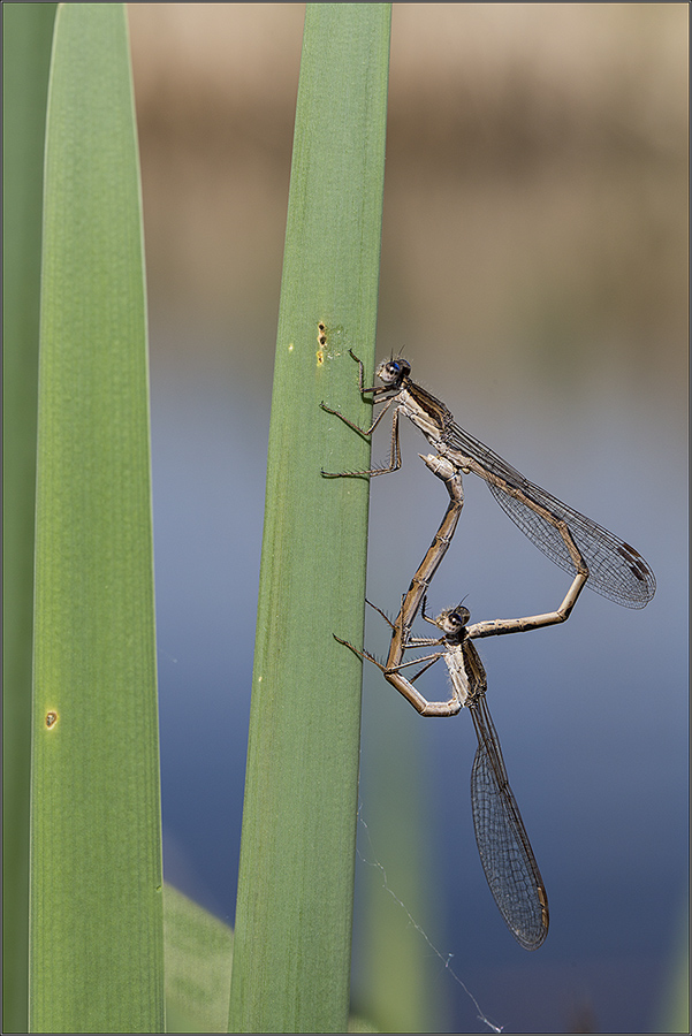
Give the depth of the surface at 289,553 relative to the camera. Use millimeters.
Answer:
About 36 mm.
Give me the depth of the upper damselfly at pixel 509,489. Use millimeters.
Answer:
About 64 mm.
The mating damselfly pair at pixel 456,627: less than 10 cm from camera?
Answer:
Yes.
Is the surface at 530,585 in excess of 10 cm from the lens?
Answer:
No.
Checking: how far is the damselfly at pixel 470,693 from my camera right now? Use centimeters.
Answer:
About 6.0 cm.
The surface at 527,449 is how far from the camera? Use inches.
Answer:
About 3.6 in.
